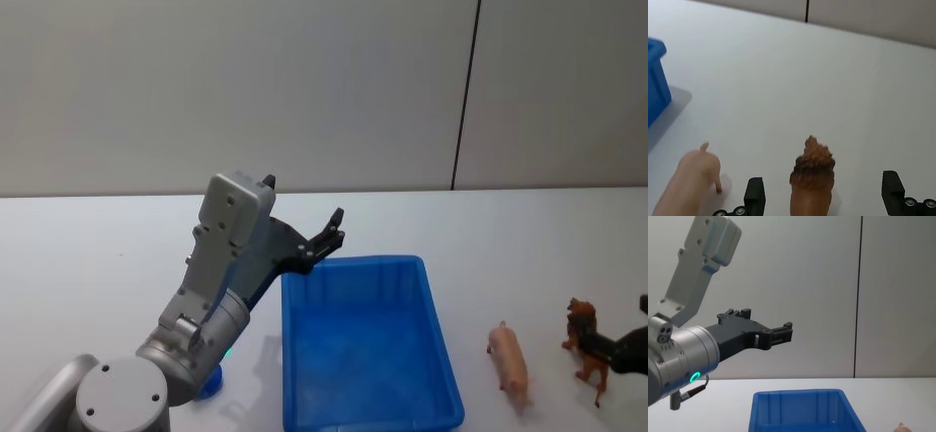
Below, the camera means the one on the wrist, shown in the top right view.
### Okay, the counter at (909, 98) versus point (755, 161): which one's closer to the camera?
Point (755, 161).

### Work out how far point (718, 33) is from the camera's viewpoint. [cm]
45.1cm.

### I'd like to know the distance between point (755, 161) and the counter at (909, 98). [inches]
8.4in.

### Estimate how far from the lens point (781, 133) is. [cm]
30.7cm.

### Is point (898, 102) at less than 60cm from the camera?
Yes.

